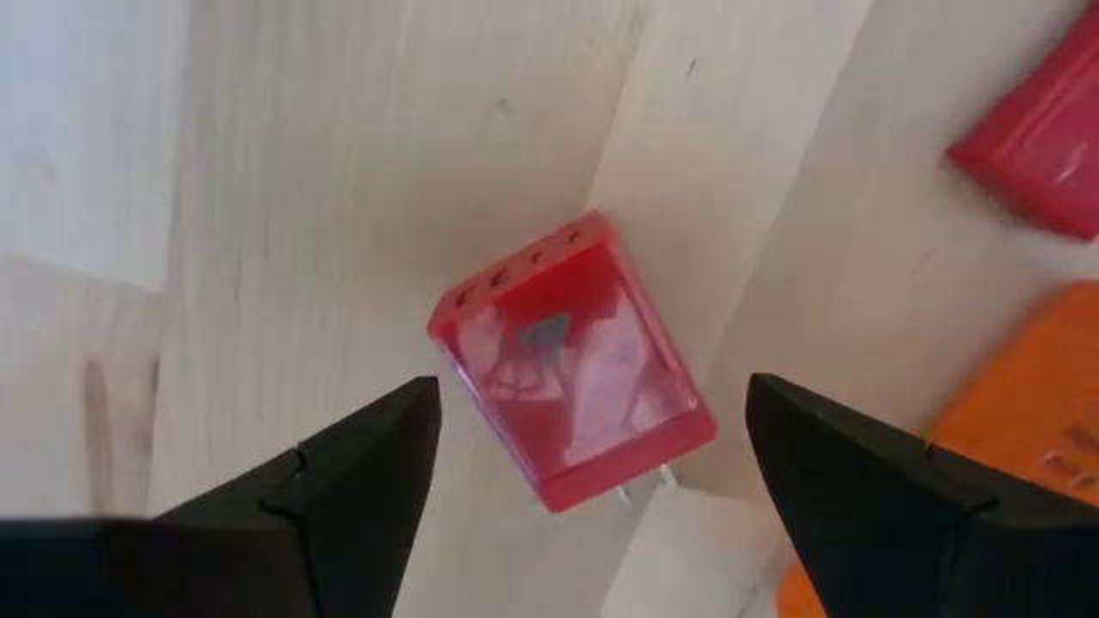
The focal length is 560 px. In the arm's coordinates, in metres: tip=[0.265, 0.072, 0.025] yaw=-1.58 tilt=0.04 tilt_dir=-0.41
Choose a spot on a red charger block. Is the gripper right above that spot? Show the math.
Red charger block: pixel (543, 327)
Going straight down, the gripper lands at: (600, 393)
Error right in the picture: about -0.011 m
Error up in the picture: about 0.014 m
Picture right, in the arm's axes = (cos(yaw), sin(yaw)) = (cos(-1.58), sin(-1.58)) = (-0.009, -1.000)
Picture up, in the arm's axes = (-sin(yaw), cos(yaw)) = (1.000, -0.009)
Move = error right * picture right + error up * picture up = -0.011 * (-0.009, -1.000) + 0.014 * (1.000, -0.009) = (0.014, 0.011) m
Target = tip + move = (0.265, 0.072) + (0.014, 0.011) = (0.279, 0.083) m
Distance to move = sqrt(0.014^2 + 0.011^2) = 0.018 m
Lined up (within 0.02 m)? 0.018 < 0.02, so yes
